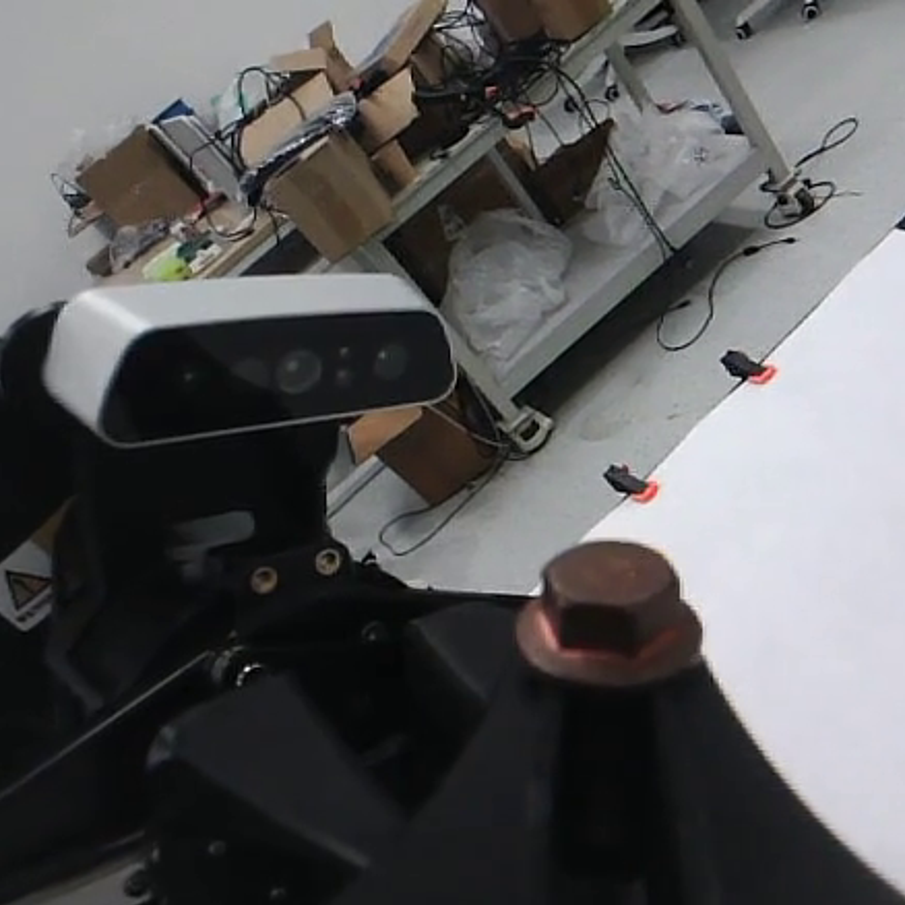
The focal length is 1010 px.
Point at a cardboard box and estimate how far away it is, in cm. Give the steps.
Location: (331, 195)
Opposite edges: (299, 227), (370, 167)
Apparent size = √((370 - 299)² + (227 - 167)²) = 93 px
Real size ≈ 21.2 cm
Distance = focal length × real size / apparent size = 1010 × 21.2 / 93 = 230.2 cm
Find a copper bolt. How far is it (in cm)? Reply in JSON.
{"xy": [612, 625], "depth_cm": 11.5}
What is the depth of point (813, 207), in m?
2.811
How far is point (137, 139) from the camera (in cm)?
360.2
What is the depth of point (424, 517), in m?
2.674
